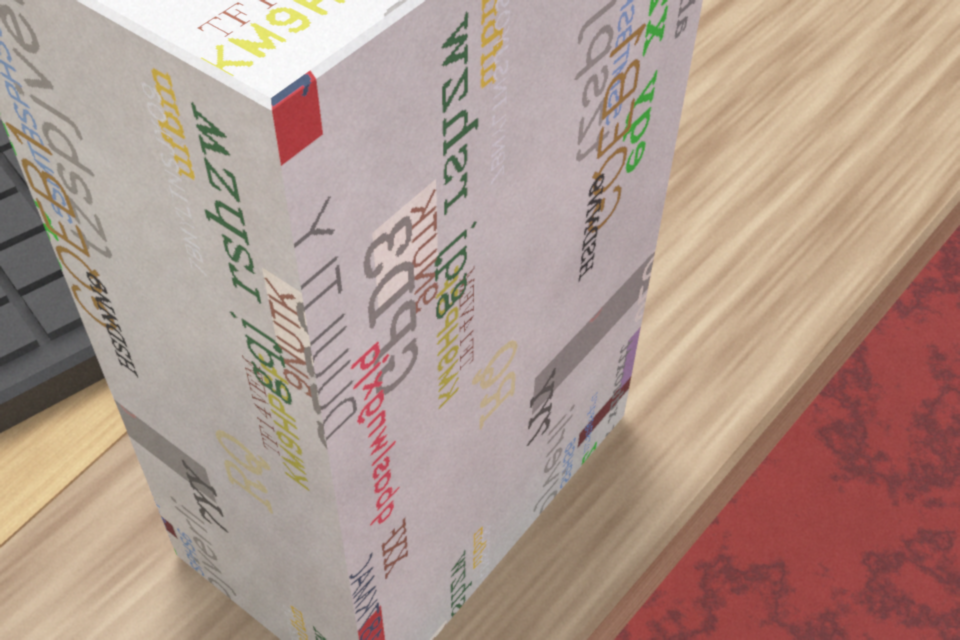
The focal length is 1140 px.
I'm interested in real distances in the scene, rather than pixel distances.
The vector from the spot at pixel 788,391 to the spot at pixel 592,441 has a length of 6.0 cm.
In this image, the depth of the spot at pixel 797,457 is roughly 113.2 cm.
The z-distance from the camera to the spot at pixel 513,537 is 27.1 cm.
